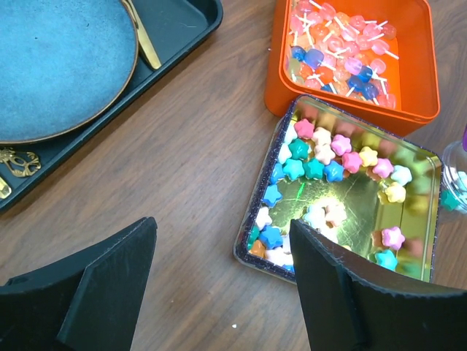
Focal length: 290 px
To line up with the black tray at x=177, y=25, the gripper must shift left.
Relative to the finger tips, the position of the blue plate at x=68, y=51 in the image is higher.
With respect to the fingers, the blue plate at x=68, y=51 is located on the left.
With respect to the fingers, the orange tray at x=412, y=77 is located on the right.
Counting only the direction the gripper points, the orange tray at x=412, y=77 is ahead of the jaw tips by 25.0 centimetres.
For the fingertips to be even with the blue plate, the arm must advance 21.2 centimetres.
